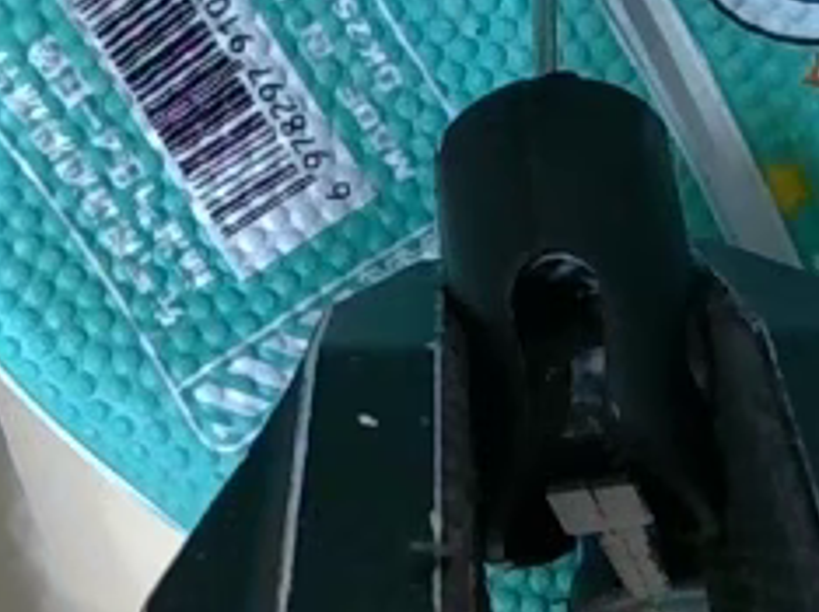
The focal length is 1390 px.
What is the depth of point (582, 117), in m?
0.10
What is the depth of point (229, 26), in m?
0.12
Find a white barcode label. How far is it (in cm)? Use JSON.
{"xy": [211, 89], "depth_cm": 12.2}
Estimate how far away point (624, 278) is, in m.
0.09
